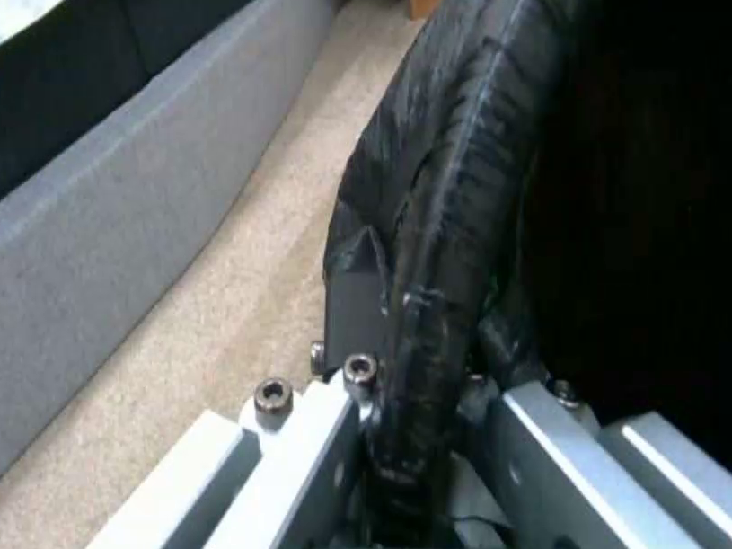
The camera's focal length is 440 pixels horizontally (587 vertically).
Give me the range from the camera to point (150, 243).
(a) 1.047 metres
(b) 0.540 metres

(b)

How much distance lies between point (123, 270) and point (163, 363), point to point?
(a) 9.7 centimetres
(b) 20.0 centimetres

(a)

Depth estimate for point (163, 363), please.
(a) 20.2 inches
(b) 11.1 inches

(a)

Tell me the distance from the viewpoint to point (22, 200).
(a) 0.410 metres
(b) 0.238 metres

(a)

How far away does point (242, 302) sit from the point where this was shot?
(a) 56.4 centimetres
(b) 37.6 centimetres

(a)

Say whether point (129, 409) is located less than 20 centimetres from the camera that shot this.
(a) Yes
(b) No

(b)

